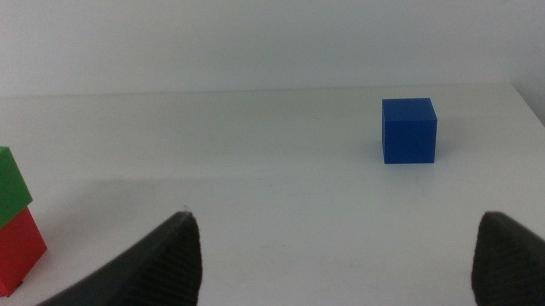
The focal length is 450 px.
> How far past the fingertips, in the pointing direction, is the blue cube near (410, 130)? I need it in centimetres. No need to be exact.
31 cm from the fingertips.
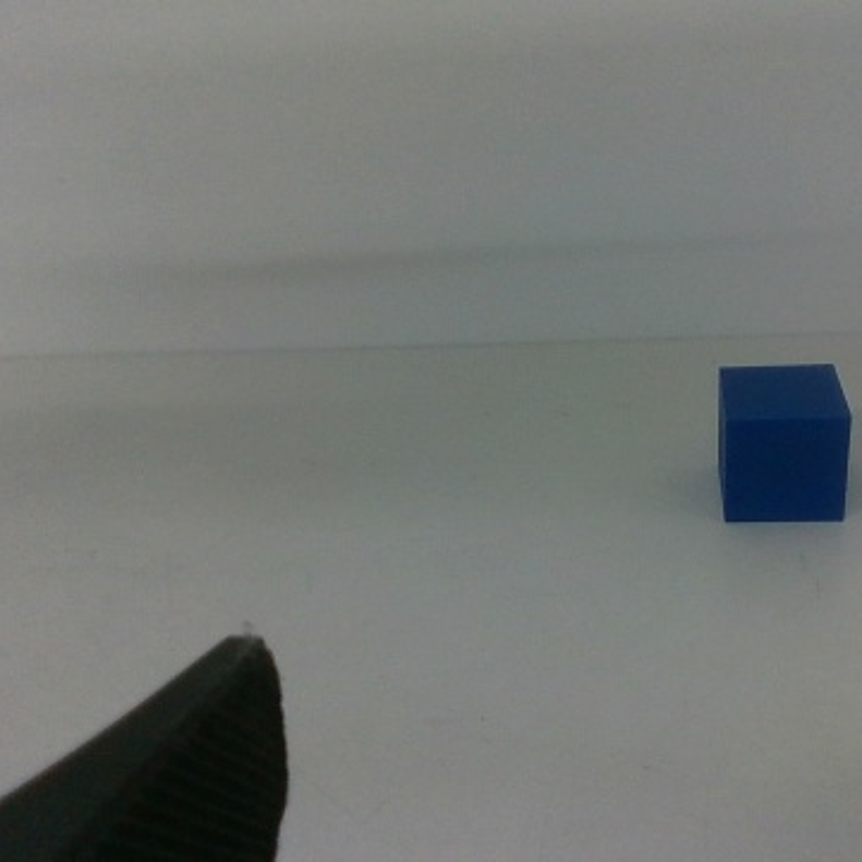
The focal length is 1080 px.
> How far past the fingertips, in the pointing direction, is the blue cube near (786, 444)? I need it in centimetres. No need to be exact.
31 cm from the fingertips.
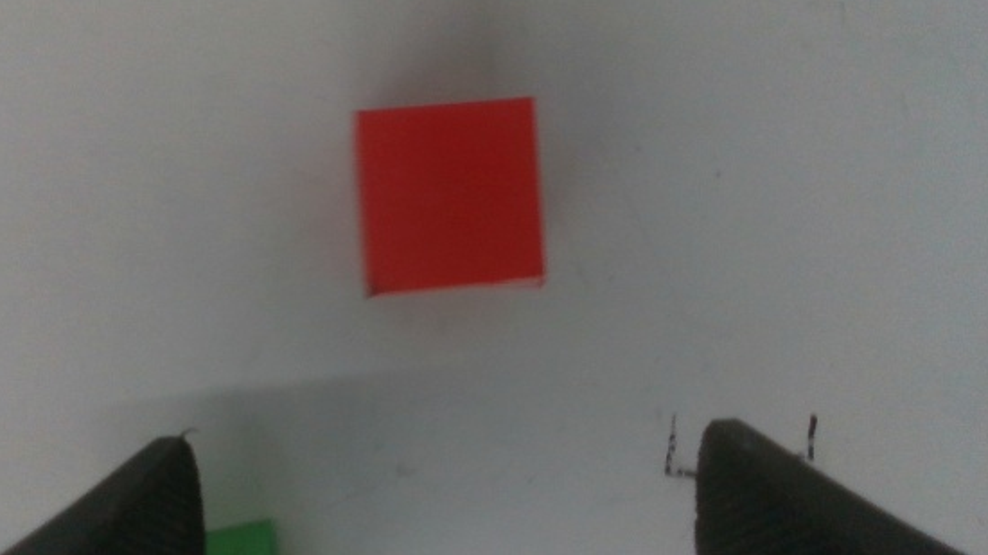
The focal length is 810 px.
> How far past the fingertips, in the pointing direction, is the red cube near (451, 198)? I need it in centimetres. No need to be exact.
11 cm from the fingertips.
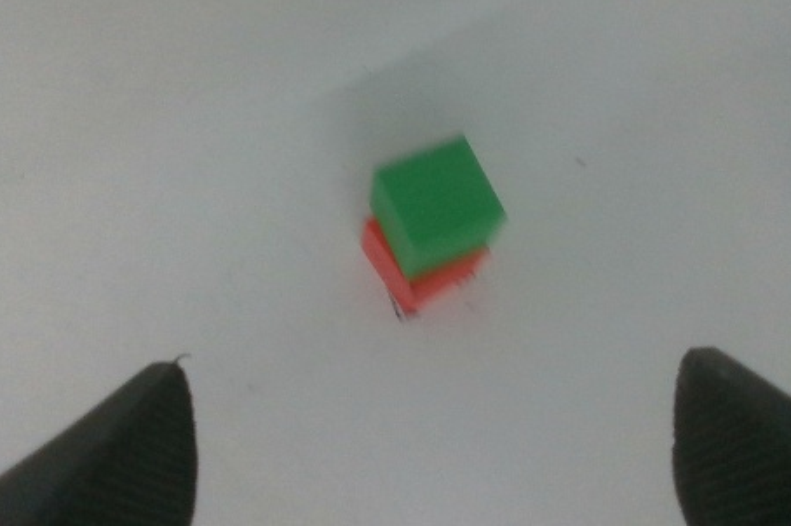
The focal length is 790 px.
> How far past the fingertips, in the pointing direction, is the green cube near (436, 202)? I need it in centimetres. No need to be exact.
24 cm from the fingertips.
